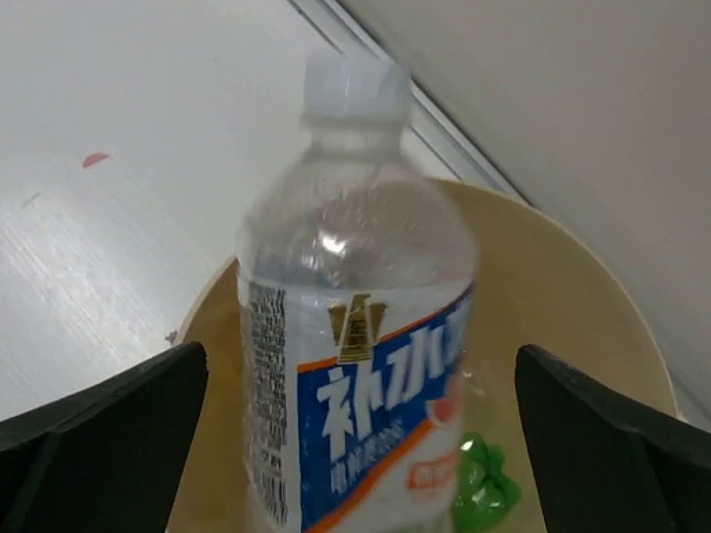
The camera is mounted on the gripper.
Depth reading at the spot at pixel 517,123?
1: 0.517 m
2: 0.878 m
1

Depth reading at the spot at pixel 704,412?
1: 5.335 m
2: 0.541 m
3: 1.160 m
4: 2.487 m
2

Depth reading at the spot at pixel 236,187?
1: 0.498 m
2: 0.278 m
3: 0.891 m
1

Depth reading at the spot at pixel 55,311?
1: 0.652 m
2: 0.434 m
2

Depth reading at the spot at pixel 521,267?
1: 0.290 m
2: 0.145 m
1

